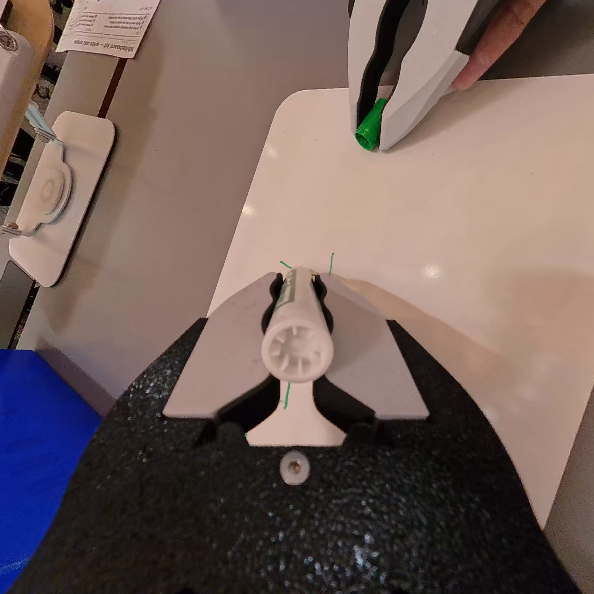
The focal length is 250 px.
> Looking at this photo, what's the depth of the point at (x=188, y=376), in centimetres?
7.2 cm
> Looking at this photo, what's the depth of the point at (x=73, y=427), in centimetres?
22.2 cm
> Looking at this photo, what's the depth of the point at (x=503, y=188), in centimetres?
13.9 cm
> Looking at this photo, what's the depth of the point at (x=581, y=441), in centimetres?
11.5 cm
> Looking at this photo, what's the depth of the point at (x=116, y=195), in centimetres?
29.1 cm
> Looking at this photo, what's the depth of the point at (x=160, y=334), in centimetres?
23.4 cm
